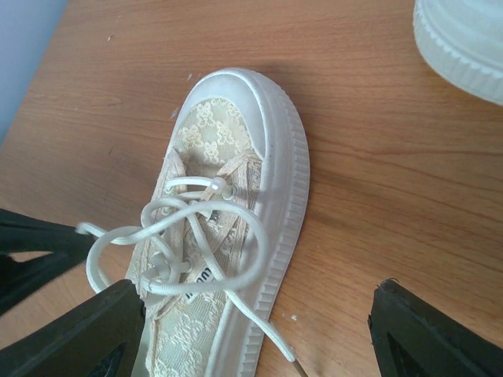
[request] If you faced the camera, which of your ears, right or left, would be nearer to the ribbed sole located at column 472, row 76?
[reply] left
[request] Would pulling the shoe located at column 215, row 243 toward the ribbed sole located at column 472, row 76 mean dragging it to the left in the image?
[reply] no
